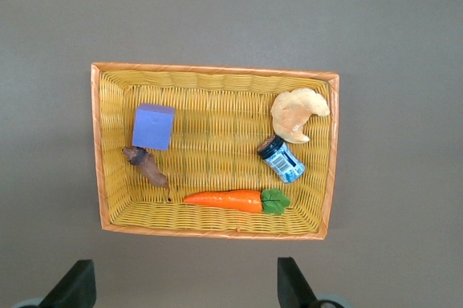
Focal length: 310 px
Input: the yellow tray seen at 214,80 how wide
Give it in mm. Not visible? Then just say unknown.
Output: 284 mm
